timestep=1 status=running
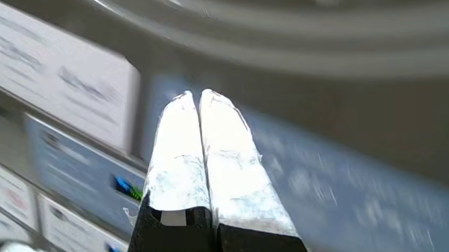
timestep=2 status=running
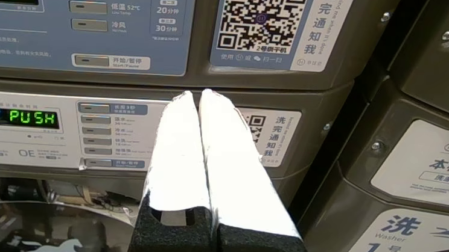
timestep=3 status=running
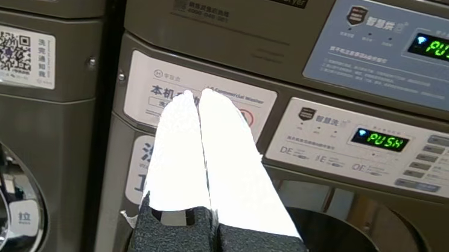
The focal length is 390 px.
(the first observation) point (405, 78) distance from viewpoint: 21.5 cm
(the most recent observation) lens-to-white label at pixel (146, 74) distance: 50.8 cm
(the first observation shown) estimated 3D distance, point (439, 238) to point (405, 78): 12.4 cm
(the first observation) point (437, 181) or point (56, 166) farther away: point (56, 166)
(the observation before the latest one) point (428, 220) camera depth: 49.8 cm
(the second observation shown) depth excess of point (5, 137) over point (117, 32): 7.2 cm
